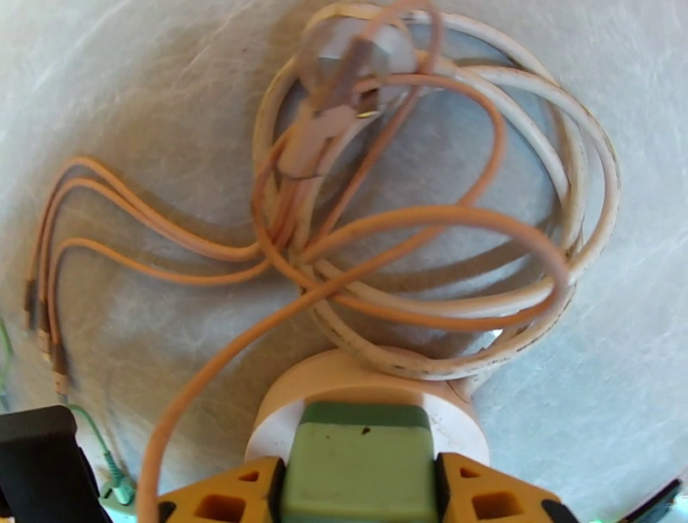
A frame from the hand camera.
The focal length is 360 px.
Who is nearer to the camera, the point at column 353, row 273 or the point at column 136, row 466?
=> The point at column 353, row 273 is nearer.
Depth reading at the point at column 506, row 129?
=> Depth: 12.1cm.
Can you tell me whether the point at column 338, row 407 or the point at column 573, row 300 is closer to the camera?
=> The point at column 338, row 407, it seems.
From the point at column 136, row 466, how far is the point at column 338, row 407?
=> My estimate is 15.9cm.
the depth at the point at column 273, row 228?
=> I'd estimate 12.3cm.
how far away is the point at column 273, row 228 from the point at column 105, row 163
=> approx 8.6cm
